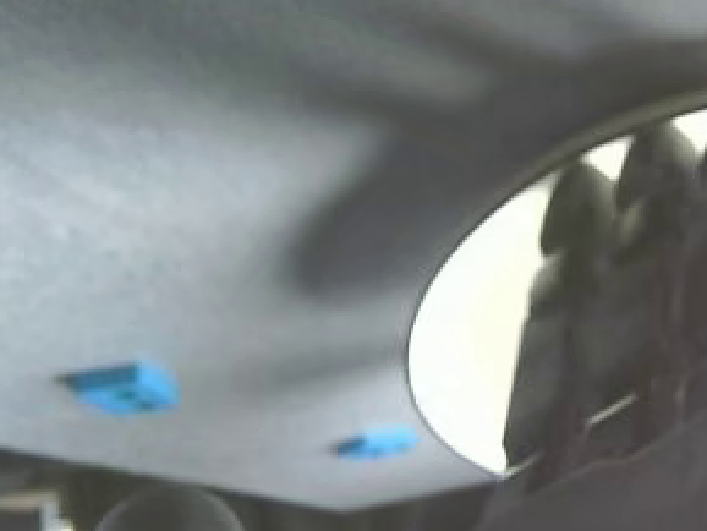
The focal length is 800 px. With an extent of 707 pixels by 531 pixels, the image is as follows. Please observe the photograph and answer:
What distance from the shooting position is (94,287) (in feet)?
0.79

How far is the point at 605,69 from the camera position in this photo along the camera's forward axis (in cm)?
15.6

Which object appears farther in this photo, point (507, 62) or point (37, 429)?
point (37, 429)

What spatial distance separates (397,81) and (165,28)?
0.04 meters

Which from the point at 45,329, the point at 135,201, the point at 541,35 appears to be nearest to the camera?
the point at 541,35

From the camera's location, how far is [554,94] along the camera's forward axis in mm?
163

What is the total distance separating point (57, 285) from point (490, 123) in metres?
0.13

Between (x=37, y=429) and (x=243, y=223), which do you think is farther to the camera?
(x=37, y=429)

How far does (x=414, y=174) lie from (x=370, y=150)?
0.01m

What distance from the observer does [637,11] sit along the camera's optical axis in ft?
0.46

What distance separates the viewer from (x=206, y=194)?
194 millimetres

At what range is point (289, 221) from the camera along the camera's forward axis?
0.683ft

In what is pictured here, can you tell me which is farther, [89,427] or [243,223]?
[89,427]

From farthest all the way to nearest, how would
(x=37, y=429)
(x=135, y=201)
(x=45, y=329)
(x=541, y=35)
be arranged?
(x=37, y=429), (x=45, y=329), (x=135, y=201), (x=541, y=35)

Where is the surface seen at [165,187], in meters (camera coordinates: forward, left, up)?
(0.190, 0.039, 0.016)

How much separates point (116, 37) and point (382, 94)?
1.80 inches

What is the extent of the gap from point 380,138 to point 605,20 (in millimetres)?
54

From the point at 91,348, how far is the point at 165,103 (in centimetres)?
14.8

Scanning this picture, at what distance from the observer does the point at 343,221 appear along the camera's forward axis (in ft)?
0.69

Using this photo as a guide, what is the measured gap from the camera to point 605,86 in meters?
0.16

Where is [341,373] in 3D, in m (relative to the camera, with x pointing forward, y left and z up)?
(0.349, 0.005, -0.046)

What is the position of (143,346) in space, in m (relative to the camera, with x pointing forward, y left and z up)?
(0.290, 0.067, -0.027)

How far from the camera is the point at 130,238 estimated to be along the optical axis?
213 millimetres
